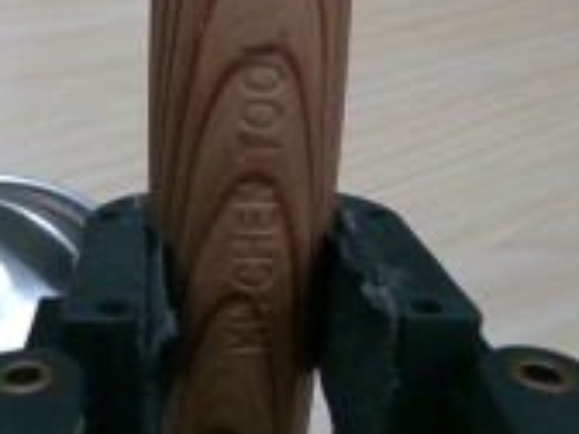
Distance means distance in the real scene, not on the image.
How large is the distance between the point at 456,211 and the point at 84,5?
24.1 centimetres

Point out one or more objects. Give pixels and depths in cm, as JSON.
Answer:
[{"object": "wooden utensil handle", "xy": [246, 136], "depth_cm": 8.9}]

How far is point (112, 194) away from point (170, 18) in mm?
249

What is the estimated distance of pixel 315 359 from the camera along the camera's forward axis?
4.16 inches

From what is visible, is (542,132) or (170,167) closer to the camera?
(170,167)

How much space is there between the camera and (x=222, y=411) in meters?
0.10

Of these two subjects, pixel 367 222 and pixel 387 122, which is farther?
pixel 387 122

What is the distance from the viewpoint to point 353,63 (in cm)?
43.4

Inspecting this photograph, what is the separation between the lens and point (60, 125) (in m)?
0.35

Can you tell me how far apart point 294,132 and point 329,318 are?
25 mm

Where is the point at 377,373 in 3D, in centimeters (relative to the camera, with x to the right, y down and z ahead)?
(0.9, 1.7, 8.2)

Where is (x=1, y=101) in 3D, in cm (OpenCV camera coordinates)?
(-14.3, -5.7, 35.5)

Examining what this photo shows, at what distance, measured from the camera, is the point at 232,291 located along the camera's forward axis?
0.309 feet

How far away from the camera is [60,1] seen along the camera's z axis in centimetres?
42.6

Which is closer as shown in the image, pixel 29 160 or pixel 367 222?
pixel 367 222

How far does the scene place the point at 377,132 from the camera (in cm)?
39.5

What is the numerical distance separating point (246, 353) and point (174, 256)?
0.61 inches

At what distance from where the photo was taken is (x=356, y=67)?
0.43 m
